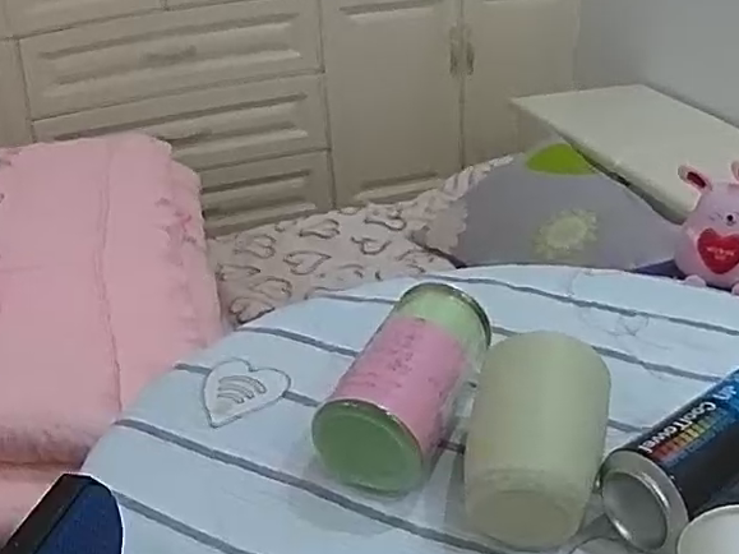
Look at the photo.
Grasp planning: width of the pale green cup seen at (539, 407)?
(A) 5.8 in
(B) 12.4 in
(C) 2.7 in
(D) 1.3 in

(C)

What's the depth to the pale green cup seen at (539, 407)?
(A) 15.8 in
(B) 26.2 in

(A)

